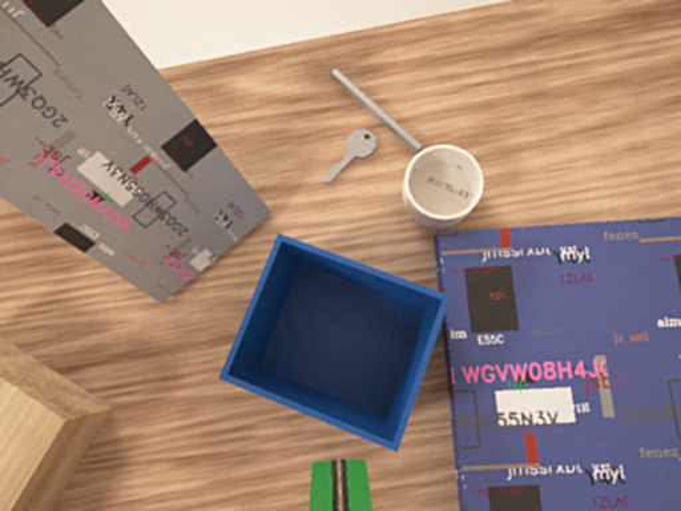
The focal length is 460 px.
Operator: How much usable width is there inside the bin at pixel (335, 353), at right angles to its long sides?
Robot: 7 cm
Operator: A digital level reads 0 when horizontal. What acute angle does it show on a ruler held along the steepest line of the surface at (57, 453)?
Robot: 90 degrees
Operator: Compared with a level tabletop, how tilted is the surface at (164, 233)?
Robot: 61 degrees
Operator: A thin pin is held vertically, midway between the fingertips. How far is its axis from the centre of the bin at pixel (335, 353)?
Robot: 4 cm
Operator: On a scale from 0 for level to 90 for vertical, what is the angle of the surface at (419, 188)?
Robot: 0 degrees
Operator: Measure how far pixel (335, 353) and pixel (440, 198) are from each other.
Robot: 12 cm
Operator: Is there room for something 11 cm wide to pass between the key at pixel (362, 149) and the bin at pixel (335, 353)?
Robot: no
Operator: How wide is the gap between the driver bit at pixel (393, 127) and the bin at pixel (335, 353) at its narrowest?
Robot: 9 cm
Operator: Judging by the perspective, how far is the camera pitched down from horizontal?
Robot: 79 degrees
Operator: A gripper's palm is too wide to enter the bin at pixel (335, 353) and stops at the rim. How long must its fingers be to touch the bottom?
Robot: 7 cm
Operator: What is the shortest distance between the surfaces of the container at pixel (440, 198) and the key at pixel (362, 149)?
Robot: 3 cm
